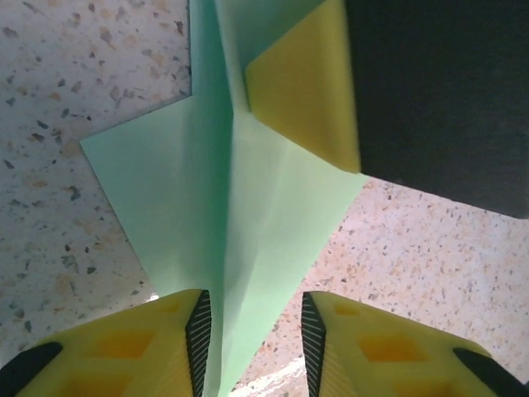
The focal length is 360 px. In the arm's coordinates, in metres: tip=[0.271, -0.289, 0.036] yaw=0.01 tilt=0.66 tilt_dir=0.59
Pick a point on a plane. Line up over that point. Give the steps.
Plane: pixel (178, 185)
Going straight down, the gripper lands at: (212, 273)
Gap right in the image: about -0.011 m
Gap up in the image: about 0.029 m
Image right, in the arm's axes = (cos(yaw), sin(yaw)) = (cos(0.01), sin(0.01)) = (1.000, 0.010)
Image up, in the arm's axes = (-sin(yaw), cos(yaw)) = (-0.010, 1.000)
Move = gap right * image right + gap up * image up = -0.011 * (1.000, 0.010) + 0.029 * (-0.010, 1.000) = (-0.011, 0.029) m
New position = tip + move = (0.271, -0.289) + (-0.011, 0.029) = (0.260, -0.260) m
Distance to move = sqrt((-0.011)^2 + 0.029^2) = 0.031 m
Lined up before the move (within 0.02 m)? 0.031 >= 0.02, so no
